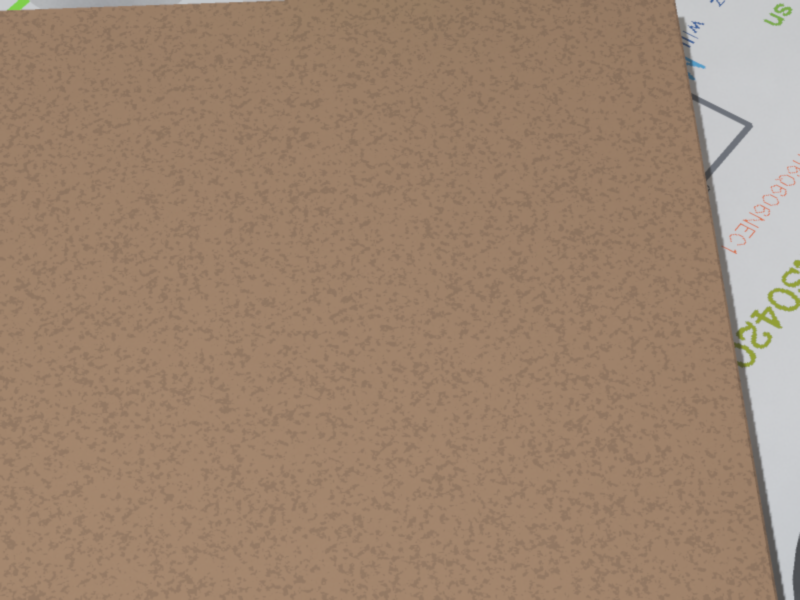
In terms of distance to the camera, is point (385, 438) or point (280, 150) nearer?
point (385, 438)

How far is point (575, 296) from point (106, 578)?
6.20 inches

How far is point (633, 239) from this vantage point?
703mm

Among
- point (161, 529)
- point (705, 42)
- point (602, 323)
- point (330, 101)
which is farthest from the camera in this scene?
point (705, 42)

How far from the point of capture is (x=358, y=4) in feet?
2.506

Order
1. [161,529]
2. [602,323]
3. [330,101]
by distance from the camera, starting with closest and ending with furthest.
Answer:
1. [161,529]
2. [602,323]
3. [330,101]

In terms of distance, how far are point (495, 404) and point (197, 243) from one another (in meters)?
0.103

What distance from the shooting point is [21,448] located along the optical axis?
65.7 centimetres

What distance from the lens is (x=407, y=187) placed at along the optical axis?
71.6 cm

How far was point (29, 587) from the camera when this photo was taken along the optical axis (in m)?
0.629

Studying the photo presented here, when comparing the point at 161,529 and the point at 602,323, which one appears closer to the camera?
the point at 161,529

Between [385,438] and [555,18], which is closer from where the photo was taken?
[385,438]

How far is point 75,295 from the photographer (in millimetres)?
690

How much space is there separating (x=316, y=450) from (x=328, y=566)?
3.7cm

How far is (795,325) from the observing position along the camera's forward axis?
0.718 metres

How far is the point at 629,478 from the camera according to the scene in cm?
65.0

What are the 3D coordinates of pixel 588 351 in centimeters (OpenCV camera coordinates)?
(5.3, 1.4, 67.7)

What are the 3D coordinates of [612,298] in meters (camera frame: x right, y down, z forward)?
(0.060, 0.000, 0.689)

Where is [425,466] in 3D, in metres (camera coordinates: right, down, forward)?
(0.007, 0.045, 0.653)

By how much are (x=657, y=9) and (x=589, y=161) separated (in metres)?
0.069

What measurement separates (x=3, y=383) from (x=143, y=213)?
0.071 meters

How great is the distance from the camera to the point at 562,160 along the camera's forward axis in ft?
2.370

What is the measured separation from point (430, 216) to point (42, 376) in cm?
12.3
